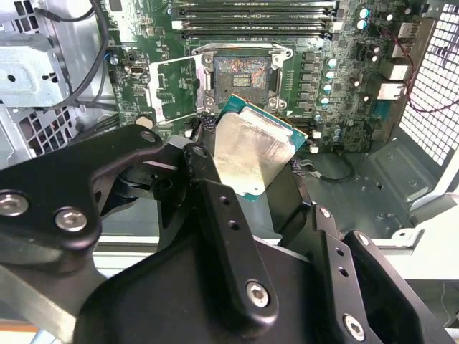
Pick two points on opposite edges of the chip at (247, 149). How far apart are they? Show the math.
Real span ≈ 3.9 cm
Opposite edges: (216, 130), (280, 169)
Apparent span = √((280 - 216)² + (169 - 130)²) = 75 px
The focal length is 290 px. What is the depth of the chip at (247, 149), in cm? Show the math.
Depth = focal length × real span / apparent span = 290 × 3.9 / 75 = 15.1 cm
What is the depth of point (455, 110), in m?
0.219
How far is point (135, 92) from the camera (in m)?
0.317
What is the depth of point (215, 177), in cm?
10.1
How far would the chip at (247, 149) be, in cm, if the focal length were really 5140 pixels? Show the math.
Depth = focal length × real span / apparent span = 5140 × 3.9 / 75 = 267.3 cm
